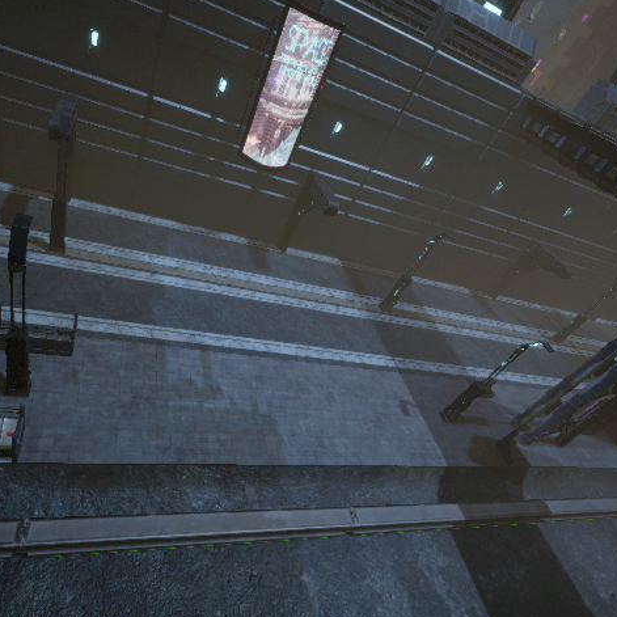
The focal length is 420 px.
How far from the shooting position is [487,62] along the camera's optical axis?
22.6 m

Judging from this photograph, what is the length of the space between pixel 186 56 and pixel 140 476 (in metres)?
17.1

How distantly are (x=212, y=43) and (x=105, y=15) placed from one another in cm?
429

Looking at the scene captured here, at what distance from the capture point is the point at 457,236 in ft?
96.3

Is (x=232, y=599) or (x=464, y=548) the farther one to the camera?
(x=464, y=548)

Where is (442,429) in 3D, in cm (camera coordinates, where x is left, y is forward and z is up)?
(-590, 1934, -549)

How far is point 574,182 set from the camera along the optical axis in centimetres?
2896

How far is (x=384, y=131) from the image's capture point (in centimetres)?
2318

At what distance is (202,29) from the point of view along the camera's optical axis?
17665 mm

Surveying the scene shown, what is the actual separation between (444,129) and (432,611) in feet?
72.8

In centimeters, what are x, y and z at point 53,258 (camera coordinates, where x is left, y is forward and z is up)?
(1080, 1675, 208)

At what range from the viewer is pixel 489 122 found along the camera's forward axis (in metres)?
24.4

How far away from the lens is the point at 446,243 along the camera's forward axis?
96.6 feet

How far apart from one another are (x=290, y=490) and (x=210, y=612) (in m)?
4.51

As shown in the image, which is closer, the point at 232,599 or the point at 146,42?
the point at 232,599

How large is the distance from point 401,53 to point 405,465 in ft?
60.4

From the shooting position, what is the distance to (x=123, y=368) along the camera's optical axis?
14.2 metres

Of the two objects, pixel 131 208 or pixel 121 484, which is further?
pixel 131 208

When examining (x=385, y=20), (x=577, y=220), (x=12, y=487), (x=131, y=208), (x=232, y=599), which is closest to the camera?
(x=12, y=487)

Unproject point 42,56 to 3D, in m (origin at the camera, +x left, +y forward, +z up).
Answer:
(11.03, 16.81, 10.34)

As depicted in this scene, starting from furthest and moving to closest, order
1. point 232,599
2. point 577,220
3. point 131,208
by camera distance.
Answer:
point 577,220 > point 131,208 > point 232,599

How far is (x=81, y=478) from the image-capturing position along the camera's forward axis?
11.3 m

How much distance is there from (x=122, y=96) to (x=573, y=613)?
27.7m
